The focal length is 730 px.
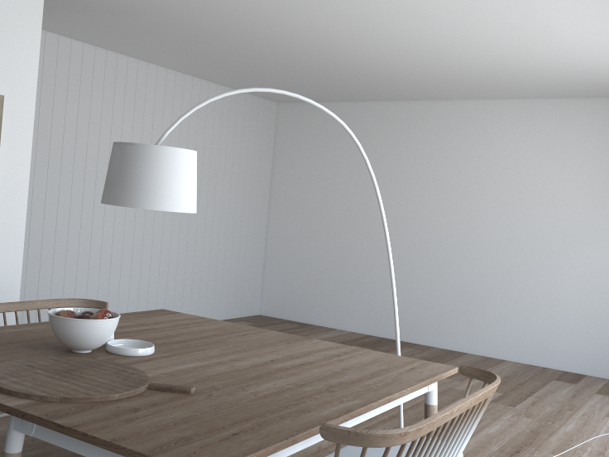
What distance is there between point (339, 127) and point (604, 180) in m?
3.08

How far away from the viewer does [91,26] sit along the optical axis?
5986mm

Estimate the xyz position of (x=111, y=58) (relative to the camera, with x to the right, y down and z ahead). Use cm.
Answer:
(-190, -167, 699)

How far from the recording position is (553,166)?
806cm

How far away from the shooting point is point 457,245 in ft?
28.0

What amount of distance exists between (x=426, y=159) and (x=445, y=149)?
0.81 feet

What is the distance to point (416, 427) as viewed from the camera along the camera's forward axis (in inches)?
90.7

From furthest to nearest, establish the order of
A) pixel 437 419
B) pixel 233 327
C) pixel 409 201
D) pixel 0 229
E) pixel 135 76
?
pixel 409 201
pixel 135 76
pixel 0 229
pixel 233 327
pixel 437 419

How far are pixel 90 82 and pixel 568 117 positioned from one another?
4.95 meters

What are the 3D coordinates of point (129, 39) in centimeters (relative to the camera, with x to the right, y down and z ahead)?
(-157, -170, 641)

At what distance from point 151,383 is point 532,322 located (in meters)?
6.28

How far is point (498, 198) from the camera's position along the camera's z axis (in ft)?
27.3

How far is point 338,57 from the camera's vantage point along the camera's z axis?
21.9 feet

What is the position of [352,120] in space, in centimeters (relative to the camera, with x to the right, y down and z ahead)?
(58, -135, 920)

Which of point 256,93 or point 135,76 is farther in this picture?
point 256,93

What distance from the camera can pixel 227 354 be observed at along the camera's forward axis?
11.0 ft

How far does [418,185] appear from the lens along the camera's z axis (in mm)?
8778

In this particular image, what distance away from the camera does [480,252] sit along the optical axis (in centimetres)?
842

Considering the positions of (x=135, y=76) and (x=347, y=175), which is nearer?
(x=135, y=76)

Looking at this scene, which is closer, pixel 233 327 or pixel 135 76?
pixel 233 327

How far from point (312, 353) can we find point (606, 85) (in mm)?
4966

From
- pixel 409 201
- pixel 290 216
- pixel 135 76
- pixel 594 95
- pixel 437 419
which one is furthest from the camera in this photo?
pixel 290 216

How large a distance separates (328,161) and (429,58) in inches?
120
